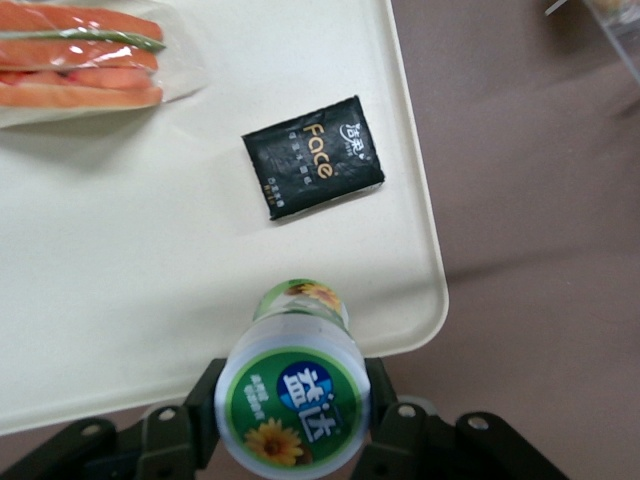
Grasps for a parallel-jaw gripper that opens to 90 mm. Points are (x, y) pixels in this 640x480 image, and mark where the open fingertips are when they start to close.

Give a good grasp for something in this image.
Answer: [[296, 104], [334, 217]]

